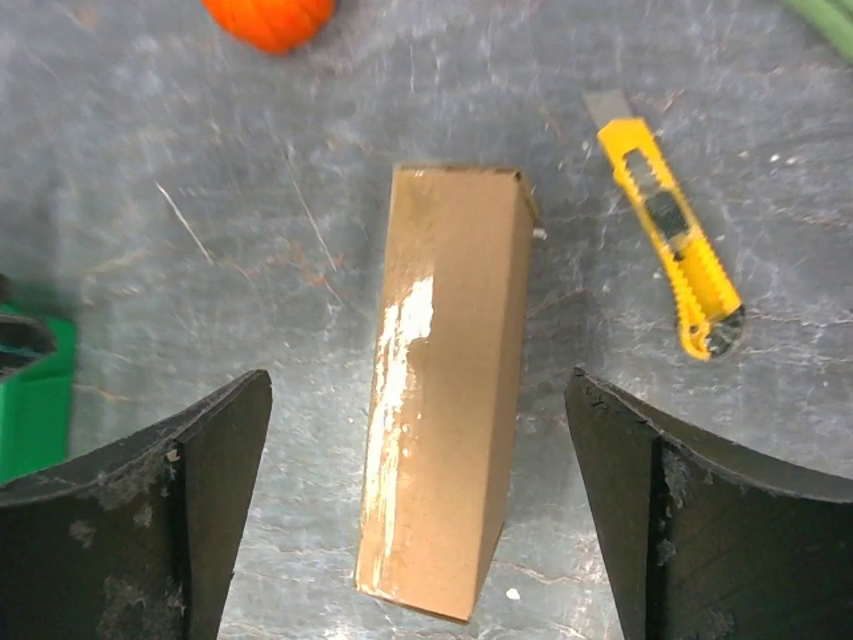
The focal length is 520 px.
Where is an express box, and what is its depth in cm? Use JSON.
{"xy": [452, 294], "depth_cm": 20.1}
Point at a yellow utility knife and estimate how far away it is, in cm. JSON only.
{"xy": [665, 239], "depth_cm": 25.6}
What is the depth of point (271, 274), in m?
0.328
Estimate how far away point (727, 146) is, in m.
0.257
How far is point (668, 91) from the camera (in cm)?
26.3
